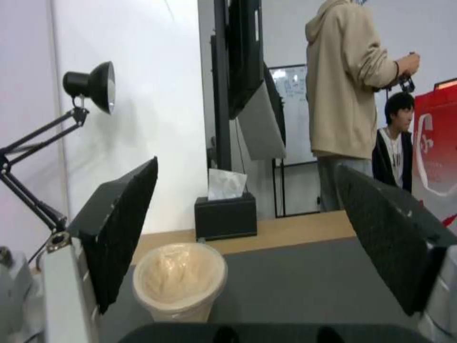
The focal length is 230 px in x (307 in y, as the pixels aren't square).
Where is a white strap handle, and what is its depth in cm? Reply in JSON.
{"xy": [426, 117], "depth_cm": 51.5}
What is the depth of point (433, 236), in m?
0.074
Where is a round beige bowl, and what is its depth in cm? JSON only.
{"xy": [180, 279], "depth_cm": 45.5}
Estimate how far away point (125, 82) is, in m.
0.865
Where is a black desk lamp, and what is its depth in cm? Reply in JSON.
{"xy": [95, 85], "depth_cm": 68.0}
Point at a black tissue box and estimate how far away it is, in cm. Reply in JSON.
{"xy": [227, 218], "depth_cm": 73.7}
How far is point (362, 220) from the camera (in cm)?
10.3
